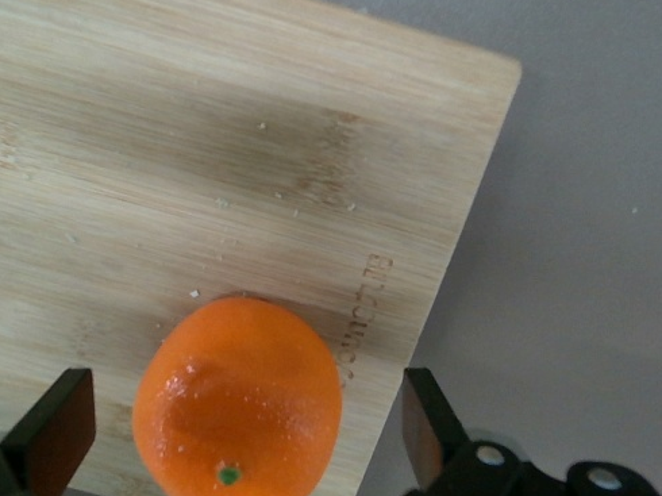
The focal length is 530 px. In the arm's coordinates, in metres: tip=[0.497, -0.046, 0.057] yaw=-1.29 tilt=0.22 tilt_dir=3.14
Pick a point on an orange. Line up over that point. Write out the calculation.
Orange: pixel (238, 412)
Where the gripper would land: (251, 372)
Offset right in the picture ≈ -0.004 m
Offset up in the picture ≈ -0.010 m
Picture right, in the arm's axes = (cos(yaw), sin(yaw)) = (cos(-1.29), sin(-1.29)) = (0.277, -0.961)
Picture up, in the arm's axes = (-sin(yaw), cos(yaw)) = (0.961, 0.277)
Move = offset right × picture right + offset up × picture up = -0.004 × (0.277, -0.961) + (-0.010) × (0.961, 0.277) = (-0.011, 0.001) m
New position = tip + move = (0.497, -0.046) + (-0.011, 0.001) = (0.486, -0.045) m
Distance to move = √((-0.011)² + 0.001²) = 0.011 m
Already lined up (within 0.02 m)? 0.011 < 0.02, so yes
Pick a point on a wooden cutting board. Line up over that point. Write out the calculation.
Wooden cutting board: pixel (120, 135)
Where the gripper would land: (251, 372)
Offset right in the picture ≈ -0.052 m
Offset up in the picture ≈ 0.067 m
Picture right, in the arm's axes = (cos(yaw), sin(yaw)) = (cos(-1.29), sin(-1.29)) = (0.277, -0.961)
Picture up, in the arm's axes = (-sin(yaw), cos(yaw)) = (0.961, 0.277)
Move = offset right × picture right + offset up × picture up = -0.052 × (0.277, -0.961) + 0.067 × (0.961, 0.277) = (0.050, 0.069) m
New position = tip + move = (0.497, -0.046) + (0.050, 0.069) = (0.547, 0.023) m
Distance to move = √(0.050² + 0.069²) = 0.085 m
Already lined up (within 0.02 m)? 0.085 ≥ 0.02, so no
